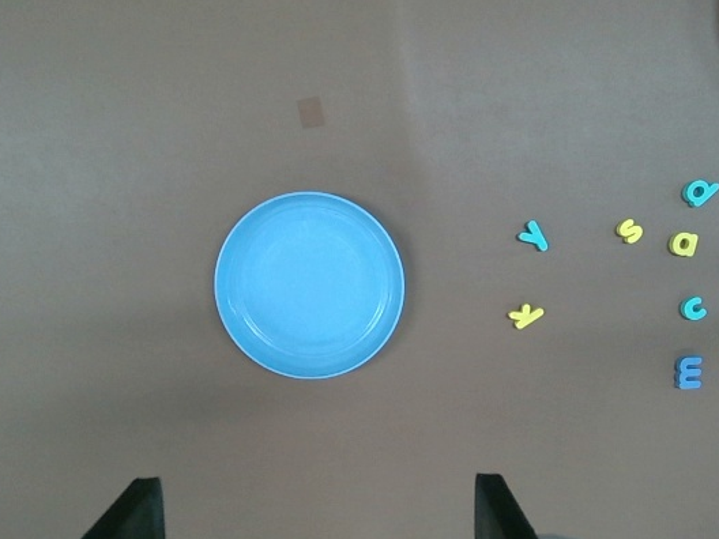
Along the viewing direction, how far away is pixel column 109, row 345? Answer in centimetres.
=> 58.2 centimetres
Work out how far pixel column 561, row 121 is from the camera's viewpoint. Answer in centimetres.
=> 55.1 centimetres
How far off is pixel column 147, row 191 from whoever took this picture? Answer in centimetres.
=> 56.0 centimetres
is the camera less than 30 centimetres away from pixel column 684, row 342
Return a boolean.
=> false
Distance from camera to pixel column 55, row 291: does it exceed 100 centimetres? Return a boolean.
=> false
